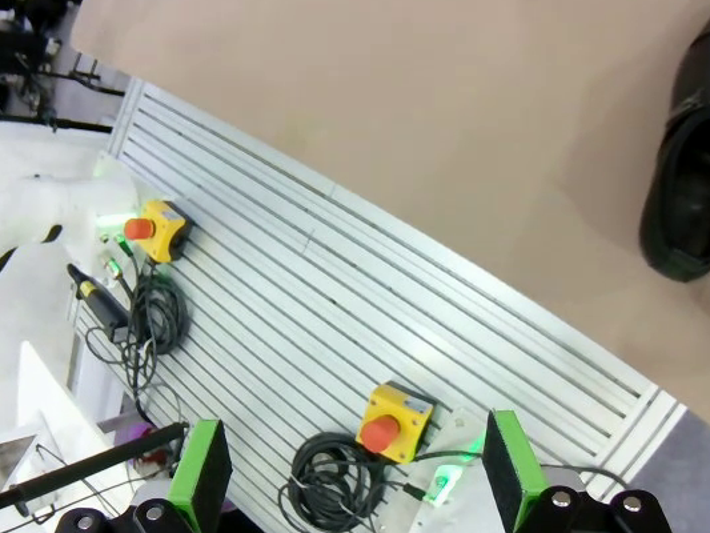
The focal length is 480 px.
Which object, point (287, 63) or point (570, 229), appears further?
point (287, 63)

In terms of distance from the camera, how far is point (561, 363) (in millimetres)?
523

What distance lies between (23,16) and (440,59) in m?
3.43

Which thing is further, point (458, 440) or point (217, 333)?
point (217, 333)

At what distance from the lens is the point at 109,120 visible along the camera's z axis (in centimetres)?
223.3

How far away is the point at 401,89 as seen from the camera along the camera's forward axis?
45.1cm

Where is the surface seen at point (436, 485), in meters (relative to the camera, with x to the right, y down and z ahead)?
(0.103, 0.275, 0.562)

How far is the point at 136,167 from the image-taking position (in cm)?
84.4

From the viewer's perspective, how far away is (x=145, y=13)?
622 millimetres

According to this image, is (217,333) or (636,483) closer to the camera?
(217,333)

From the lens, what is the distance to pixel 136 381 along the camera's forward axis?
0.83 meters

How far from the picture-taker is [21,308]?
1.85 metres

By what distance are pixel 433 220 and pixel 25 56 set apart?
306.6cm

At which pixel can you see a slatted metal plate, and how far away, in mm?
[324, 293], 667 mm

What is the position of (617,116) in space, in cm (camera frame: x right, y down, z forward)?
(22.4, -13.0, 35.9)

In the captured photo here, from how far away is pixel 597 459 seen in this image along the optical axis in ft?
1.65

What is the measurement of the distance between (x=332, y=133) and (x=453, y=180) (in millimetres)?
139

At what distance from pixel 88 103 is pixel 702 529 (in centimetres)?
331.6
